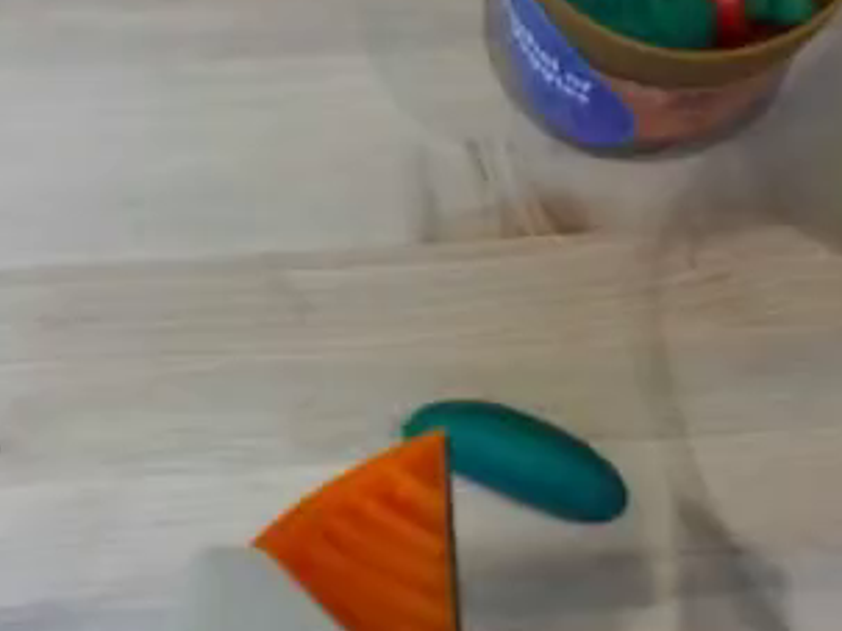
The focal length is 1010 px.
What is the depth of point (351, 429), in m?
0.414
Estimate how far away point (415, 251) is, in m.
0.430
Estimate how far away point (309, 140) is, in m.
0.437
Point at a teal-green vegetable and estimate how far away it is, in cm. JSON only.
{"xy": [515, 460], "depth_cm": 38.6}
